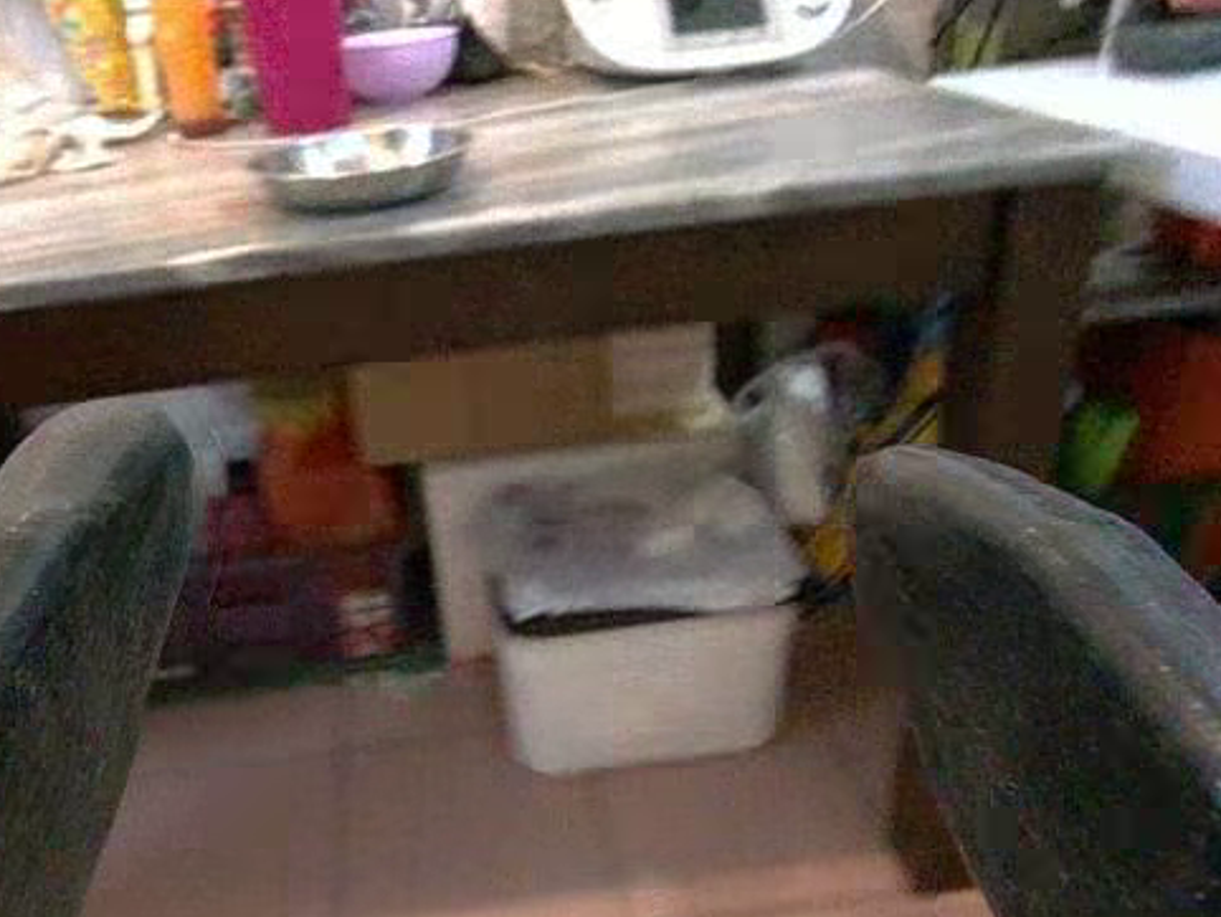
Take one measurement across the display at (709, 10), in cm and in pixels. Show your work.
Real span ≈ 8.9 cm
Opposite edges: (671, 14), (766, 5)
Apparent span = √((766 − 671)² + (14 − 5)²) = 95 px
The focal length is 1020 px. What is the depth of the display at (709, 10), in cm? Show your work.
Distance from the camera = focal length × real span / apparent span = 1020 × 8.9 / 95 = 95.6 cm
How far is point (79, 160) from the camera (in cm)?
92.8
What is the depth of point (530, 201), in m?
0.66
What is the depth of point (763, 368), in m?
1.19
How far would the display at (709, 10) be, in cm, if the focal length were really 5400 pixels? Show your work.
Distance from the camera = focal length × real span / apparent span = 5400 × 8.9 / 95 = 505.9 cm
